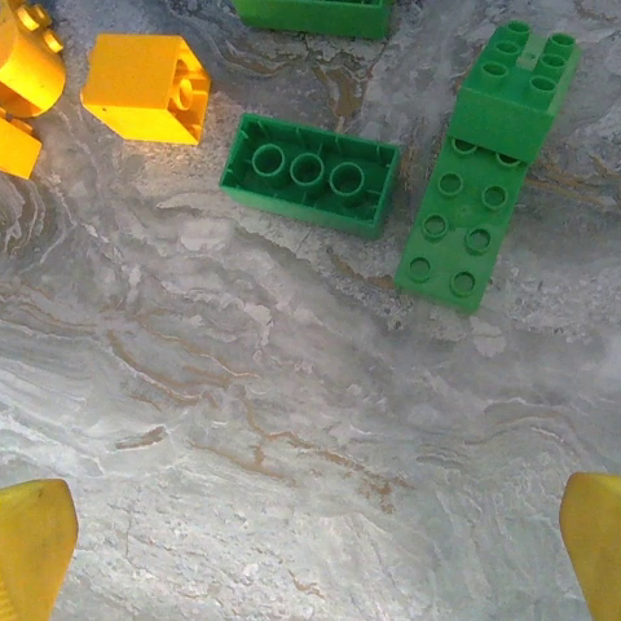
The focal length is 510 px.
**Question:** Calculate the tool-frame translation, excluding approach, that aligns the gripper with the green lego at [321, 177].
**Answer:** 0.2 centimeters right and 3.6 centimeters up

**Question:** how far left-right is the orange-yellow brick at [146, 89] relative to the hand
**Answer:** 6.6 centimeters left

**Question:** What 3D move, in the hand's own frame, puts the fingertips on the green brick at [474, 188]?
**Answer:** 5.7 centimeters right, 3.5 centimeters up and 11.3 centimeters forward

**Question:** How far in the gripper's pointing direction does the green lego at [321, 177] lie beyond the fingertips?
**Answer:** ~12.5 centimeters

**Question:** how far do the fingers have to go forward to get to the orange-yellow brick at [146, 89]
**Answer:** ~14.8 centimeters

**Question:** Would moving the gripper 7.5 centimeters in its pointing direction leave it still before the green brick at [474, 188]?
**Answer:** yes

